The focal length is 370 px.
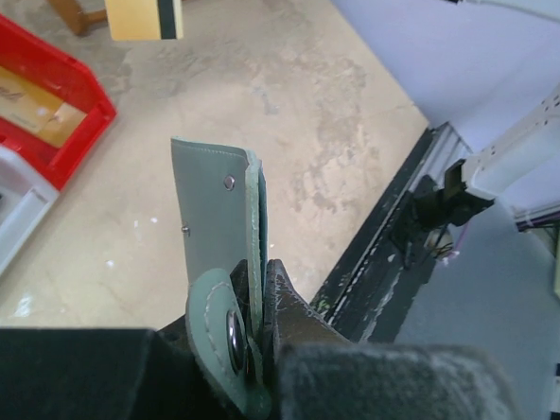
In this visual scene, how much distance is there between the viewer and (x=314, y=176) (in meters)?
0.607

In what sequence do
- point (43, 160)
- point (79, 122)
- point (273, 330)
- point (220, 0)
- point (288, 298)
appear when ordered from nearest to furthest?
point (273, 330), point (288, 298), point (43, 160), point (79, 122), point (220, 0)

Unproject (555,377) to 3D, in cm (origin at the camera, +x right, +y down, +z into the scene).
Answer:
(57.7, 35.1, 76.0)

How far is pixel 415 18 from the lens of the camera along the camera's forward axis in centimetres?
75.5

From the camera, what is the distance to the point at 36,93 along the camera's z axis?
422mm

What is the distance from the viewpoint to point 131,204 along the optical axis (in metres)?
0.443

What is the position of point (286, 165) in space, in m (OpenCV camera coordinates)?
(0.010, -0.071, 0.583)

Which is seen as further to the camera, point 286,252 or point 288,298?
point 286,252

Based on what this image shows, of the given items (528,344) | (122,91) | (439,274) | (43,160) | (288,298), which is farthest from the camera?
(528,344)

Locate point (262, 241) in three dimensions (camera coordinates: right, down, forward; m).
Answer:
(-0.006, 0.010, 0.121)

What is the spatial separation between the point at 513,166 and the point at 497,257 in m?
0.367

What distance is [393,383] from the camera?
3.1 cm

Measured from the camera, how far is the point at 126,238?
42.9 cm

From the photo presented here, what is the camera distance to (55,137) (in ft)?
1.368

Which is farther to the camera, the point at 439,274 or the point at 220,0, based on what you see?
the point at 439,274

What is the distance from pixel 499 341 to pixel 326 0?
2.566 ft

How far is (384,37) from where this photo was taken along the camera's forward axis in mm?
813

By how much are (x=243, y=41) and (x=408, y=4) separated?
1.233ft

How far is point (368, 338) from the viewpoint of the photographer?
1.810 ft

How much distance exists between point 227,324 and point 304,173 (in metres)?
0.525

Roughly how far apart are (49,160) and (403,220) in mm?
554

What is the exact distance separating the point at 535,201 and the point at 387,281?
0.512m

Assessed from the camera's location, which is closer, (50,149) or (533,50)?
(50,149)
